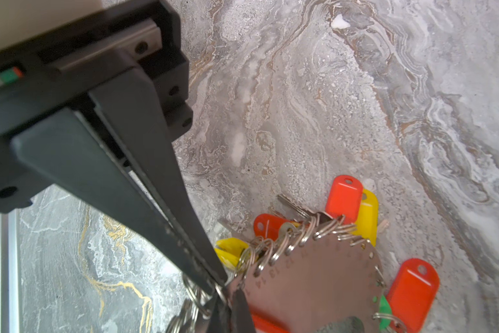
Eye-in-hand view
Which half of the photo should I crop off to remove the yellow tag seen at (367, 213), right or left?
right
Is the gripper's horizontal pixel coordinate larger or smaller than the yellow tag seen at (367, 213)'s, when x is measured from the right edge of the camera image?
larger
